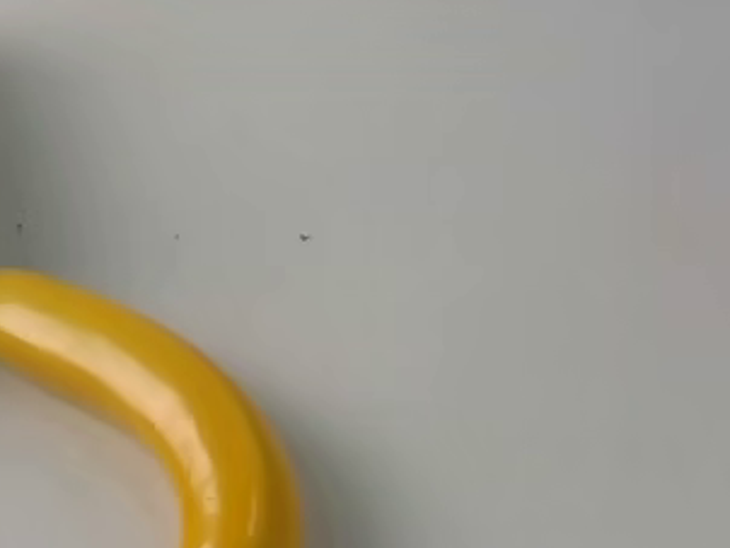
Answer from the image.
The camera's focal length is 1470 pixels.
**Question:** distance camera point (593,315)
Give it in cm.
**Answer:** The depth is 49.7 centimetres.

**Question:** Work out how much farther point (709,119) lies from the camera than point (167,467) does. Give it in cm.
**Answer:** My estimate is 13.2 centimetres.

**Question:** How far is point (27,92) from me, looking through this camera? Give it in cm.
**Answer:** 59.8 centimetres.

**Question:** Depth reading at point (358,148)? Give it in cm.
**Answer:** Around 56.1 centimetres.

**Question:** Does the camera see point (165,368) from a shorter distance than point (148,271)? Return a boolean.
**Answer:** true

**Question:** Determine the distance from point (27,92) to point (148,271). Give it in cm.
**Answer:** approx 11.9 centimetres

